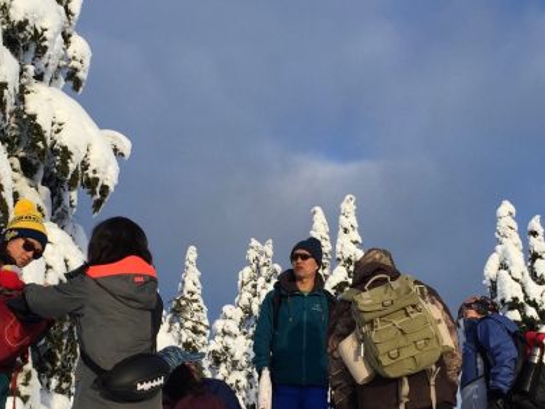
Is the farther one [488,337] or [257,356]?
[257,356]

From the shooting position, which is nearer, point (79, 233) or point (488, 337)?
point (488, 337)

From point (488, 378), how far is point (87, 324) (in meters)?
2.98

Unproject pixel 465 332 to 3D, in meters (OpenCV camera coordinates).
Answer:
(1.52, 1.01, 5.89)

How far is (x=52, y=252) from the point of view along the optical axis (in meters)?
13.1

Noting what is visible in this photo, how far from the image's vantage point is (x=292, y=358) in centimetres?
696

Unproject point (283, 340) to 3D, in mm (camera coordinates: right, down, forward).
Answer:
(103, 1277, 7024)

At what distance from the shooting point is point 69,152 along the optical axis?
46.7ft

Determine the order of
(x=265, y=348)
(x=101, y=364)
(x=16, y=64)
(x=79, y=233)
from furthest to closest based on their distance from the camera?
1. (x=79, y=233)
2. (x=16, y=64)
3. (x=265, y=348)
4. (x=101, y=364)

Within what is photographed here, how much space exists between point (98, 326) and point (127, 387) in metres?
0.43

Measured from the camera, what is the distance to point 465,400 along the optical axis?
575 cm

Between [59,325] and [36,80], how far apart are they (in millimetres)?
4875

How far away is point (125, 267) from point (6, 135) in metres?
11.1

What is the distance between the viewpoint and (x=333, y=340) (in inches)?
214

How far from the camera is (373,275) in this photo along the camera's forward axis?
17.7 ft

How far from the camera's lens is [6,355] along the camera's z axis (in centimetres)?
494

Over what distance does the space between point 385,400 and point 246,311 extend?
38922mm

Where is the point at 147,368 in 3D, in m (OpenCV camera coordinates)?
(-0.75, 0.98, 4.48)

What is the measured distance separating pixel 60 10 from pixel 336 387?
11.8 metres

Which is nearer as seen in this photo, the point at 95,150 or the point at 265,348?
the point at 265,348

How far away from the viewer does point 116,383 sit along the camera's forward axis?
4.38 meters

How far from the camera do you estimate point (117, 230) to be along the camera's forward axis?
15.6ft

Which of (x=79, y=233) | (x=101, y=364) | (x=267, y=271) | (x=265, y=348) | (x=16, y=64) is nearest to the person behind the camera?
(x=101, y=364)
